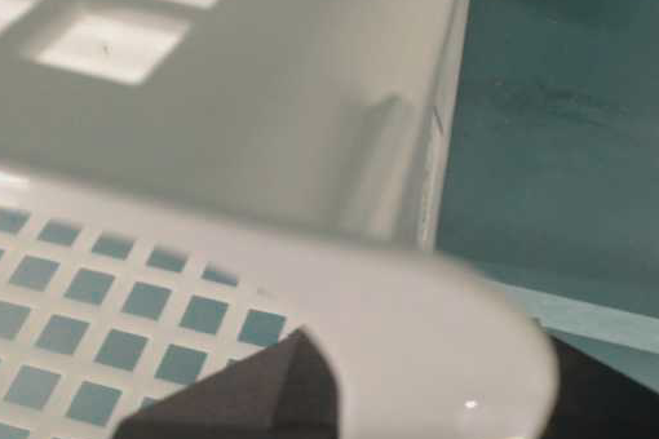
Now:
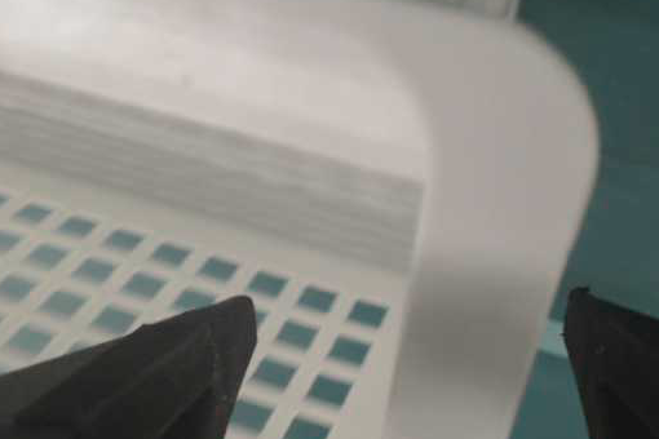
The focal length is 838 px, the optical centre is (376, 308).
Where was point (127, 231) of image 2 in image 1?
[63, 223]
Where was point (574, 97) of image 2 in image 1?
moved
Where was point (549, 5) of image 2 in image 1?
out of view
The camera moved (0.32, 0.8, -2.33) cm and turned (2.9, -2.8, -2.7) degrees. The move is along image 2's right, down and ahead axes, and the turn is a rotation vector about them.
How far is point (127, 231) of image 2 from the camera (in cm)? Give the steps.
In image 1: (63, 223)
Lens distortion: small
Without the rotation = (63, 223) rotated by (-2.9, 2.8, 2.7) degrees = (113, 253)
Disparity in y = 253 - 231 = 22 px
Pixels from centre = 253 - 308 = -55 px
Depth = (focal length · move down - pixels from centre · move ahead) / disparity = (838 · 0.8 - (-55) · (-2.33)) / 22 = (670.4 - 128.15) / 22 = 542.25 / 22 = 24.6 cm
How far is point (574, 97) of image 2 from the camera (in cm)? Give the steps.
In image 1: it moved, so can't triangulate
Estimated depth ≈ 7.8 cm
